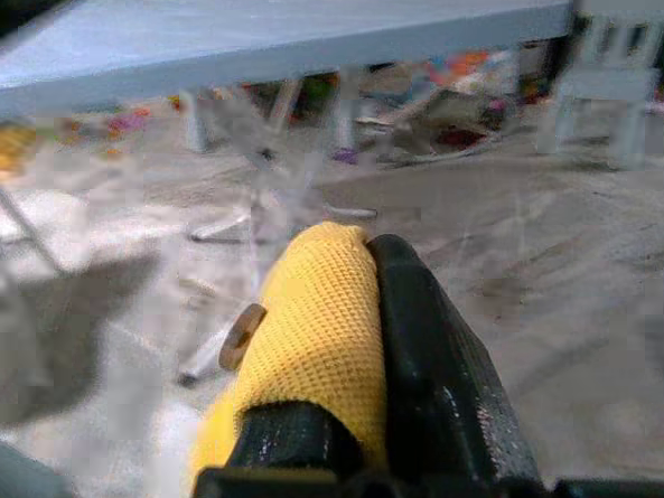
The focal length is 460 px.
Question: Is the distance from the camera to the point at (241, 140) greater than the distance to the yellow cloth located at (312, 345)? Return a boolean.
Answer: true

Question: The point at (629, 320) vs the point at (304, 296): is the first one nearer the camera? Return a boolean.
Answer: false

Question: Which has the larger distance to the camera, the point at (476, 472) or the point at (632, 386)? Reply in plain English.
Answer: For the point at (476, 472) versus the point at (632, 386), the deeper object is the point at (632, 386).

